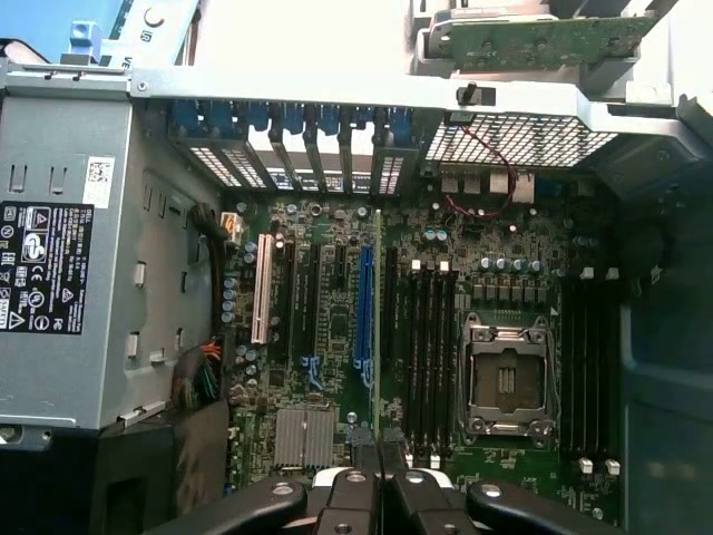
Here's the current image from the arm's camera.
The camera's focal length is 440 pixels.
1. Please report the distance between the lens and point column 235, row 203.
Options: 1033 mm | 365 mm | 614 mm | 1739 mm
365 mm
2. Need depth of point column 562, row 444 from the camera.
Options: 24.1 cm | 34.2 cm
34.2 cm
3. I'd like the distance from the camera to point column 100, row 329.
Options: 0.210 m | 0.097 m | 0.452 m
0.210 m
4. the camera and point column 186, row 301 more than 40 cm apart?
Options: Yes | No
No
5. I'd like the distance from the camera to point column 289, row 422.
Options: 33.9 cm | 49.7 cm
33.9 cm
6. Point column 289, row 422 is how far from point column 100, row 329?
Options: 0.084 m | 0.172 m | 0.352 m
0.172 m
